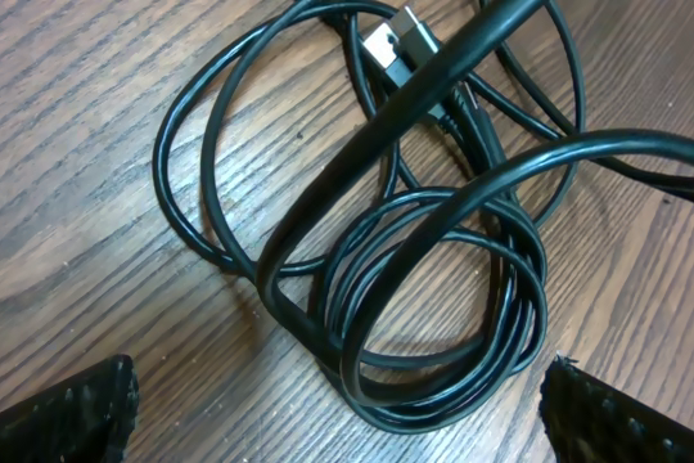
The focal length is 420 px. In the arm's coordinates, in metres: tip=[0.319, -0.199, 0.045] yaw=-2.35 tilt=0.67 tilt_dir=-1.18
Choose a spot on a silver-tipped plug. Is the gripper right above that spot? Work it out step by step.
Silver-tipped plug: at (386, 45)
Going straight down, the gripper lands at: (336, 376)
Error right in the picture ≈ 0.028 m
Error up in the picture ≈ 0.112 m
Picture right, in the arm's axes = (cos(yaw), sin(yaw)) = (cos(-2.35), sin(-2.35)) = (-0.703, -0.711)
Picture up, in the arm's axes = (-sin(yaw), cos(yaw)) = (0.711, -0.703)
Move = error right * picture right + error up * picture up = 0.028 * (-0.703, -0.711) + 0.112 * (0.711, -0.703) = (0.060, -0.099) m
Target = tip + move = (0.319, -0.199) + (0.060, -0.099) = (0.379, -0.298) m
Distance to move = sqrt(0.060^2 + (-0.099)^2) = 0.116 m
Lined up (within 0.02 m)? 0.116 >= 0.02, so no
